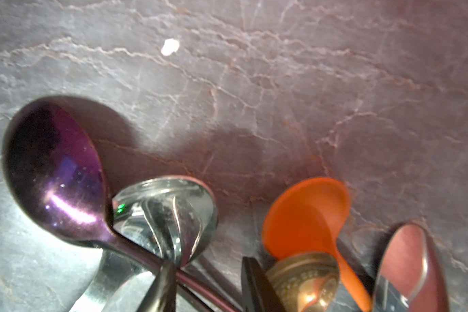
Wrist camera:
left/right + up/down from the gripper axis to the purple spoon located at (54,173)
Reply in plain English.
To center the purple spoon located at (54,173) on the tool axis, the gripper moves 5.9 cm to the left and 4.0 cm up.
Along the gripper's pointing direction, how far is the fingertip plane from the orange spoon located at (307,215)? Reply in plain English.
Ignoring sideways offset, the orange spoon located at (307,215) is ahead of the fingertips along the approach axis by 1.7 cm.
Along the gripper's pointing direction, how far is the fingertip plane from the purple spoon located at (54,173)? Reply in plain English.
Ignoring sideways offset, the purple spoon located at (54,173) is ahead of the fingertips along the approach axis by 1.0 cm.
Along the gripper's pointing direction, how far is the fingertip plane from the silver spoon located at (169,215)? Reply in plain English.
Ignoring sideways offset, the silver spoon located at (169,215) is ahead of the fingertips along the approach axis by 1.0 cm.
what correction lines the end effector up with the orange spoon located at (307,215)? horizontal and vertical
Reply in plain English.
In the plane perpendicular to the gripper's axis, the tool must move to align with the orange spoon located at (307,215) by 4.4 cm to the right and 1.4 cm up.
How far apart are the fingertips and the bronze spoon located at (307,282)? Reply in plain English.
From the end effector fingertips to the bronze spoon located at (307,282) it is 4.1 cm.
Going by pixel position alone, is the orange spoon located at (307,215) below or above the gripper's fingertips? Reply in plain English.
The orange spoon located at (307,215) appears above the gripper's fingertips in the photo.
